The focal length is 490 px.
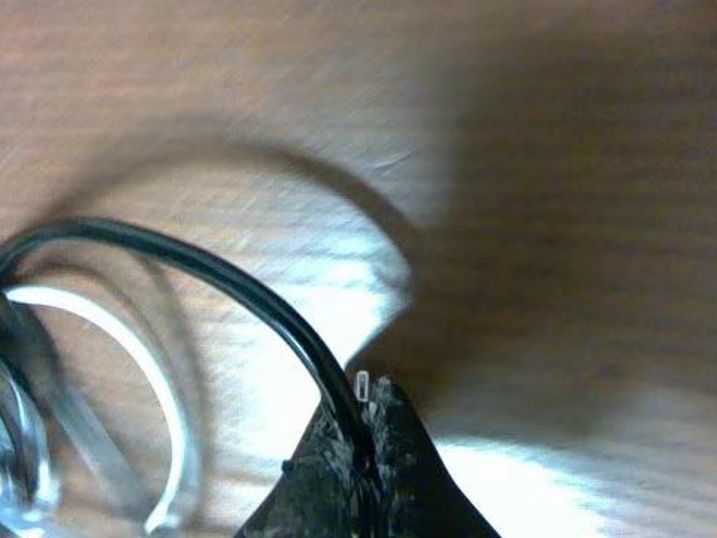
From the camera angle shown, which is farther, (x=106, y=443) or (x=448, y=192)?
(x=106, y=443)

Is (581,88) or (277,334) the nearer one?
(581,88)

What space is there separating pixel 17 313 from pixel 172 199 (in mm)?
57

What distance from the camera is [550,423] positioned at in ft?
0.281

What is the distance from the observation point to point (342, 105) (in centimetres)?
8.1

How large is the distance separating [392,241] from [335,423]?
0.032 meters

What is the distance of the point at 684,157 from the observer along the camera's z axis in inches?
2.68

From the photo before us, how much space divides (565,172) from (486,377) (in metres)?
0.038

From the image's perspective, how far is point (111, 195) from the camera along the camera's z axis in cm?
10.1

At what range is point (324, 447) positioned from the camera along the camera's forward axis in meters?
0.073

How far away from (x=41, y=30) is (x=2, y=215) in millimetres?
44

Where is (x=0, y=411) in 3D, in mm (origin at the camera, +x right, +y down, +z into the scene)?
(-98, 39, 132)

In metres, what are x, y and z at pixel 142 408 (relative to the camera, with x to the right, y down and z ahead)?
(-0.051, 0.033, 0.115)

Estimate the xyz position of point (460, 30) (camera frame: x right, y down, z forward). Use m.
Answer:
(0.015, -0.036, 0.072)

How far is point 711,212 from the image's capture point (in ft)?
0.226

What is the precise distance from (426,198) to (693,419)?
0.185ft

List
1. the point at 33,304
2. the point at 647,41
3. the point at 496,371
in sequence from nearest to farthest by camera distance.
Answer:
the point at 647,41 → the point at 496,371 → the point at 33,304

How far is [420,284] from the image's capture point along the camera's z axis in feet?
0.282

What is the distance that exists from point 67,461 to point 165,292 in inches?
2.67

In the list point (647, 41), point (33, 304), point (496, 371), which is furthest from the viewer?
point (33, 304)

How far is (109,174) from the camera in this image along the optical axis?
10.0 cm

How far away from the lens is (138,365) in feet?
0.363

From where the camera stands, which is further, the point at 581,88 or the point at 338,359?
the point at 338,359
